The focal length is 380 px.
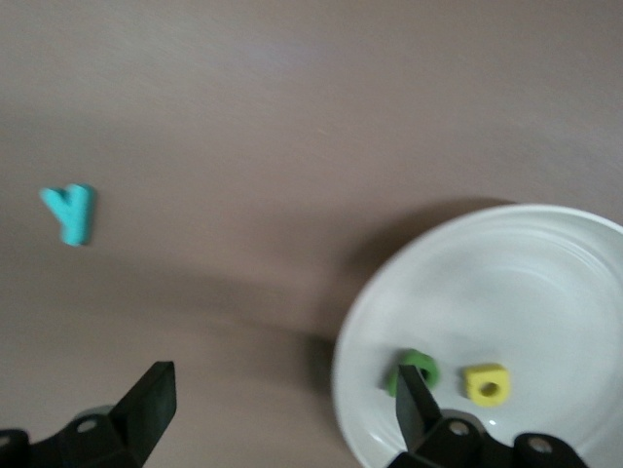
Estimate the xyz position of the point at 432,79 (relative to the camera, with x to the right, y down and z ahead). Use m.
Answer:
(0.062, -0.082, 0.197)

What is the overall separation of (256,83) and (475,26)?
11.6cm

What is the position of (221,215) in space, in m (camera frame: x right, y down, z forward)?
(-0.053, -0.011, 0.215)

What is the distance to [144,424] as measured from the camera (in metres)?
0.122

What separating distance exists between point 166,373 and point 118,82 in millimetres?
153

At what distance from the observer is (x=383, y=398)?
23.2cm

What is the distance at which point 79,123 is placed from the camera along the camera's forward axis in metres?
0.203

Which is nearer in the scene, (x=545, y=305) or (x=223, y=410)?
(x=545, y=305)

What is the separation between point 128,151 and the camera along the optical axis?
0.207m

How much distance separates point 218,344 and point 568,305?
0.690ft

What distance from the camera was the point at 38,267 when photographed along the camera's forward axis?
223 millimetres

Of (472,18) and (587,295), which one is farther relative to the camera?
(587,295)

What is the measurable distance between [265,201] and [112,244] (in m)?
0.094

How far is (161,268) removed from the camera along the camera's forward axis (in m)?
0.222

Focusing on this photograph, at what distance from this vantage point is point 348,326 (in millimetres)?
204

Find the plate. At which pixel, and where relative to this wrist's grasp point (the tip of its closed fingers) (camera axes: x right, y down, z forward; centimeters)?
(545, 282), offset (14.4, -3.3, 5.2)

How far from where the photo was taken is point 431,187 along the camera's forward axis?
8.24 inches

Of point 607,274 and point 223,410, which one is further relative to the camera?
point 223,410
